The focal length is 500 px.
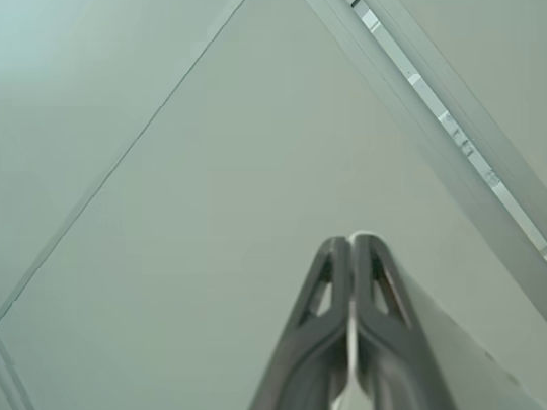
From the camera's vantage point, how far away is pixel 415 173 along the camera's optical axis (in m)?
0.496

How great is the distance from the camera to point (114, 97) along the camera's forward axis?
709 millimetres

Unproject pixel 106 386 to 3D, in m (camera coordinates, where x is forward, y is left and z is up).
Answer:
(0.804, 0.253, -0.279)

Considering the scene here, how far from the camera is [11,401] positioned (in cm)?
94.0

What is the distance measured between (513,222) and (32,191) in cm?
71.8

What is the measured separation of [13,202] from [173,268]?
35.2cm

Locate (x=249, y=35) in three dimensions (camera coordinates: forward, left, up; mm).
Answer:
(583, 25, 195)

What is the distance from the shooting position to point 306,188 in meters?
0.567

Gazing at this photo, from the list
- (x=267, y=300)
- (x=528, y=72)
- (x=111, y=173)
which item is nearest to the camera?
(x=528, y=72)

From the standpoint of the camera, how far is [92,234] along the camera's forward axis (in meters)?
0.777

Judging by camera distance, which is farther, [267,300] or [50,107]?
[50,107]

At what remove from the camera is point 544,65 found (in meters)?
0.441

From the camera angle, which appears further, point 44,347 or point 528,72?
point 44,347

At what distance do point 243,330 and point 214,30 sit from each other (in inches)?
14.46

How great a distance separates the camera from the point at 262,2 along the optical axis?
0.566 metres

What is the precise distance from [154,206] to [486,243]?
43.5 cm

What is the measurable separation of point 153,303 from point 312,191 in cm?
30.5

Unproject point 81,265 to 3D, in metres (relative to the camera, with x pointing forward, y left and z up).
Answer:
(0.801, 0.288, -0.092)

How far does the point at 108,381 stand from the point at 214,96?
1.559 ft

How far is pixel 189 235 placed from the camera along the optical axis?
67.2cm

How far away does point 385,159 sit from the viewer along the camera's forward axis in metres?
0.512

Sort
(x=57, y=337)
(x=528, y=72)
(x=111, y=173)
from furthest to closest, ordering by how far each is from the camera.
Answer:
(x=57, y=337) > (x=111, y=173) > (x=528, y=72)

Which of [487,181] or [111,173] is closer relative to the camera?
[487,181]
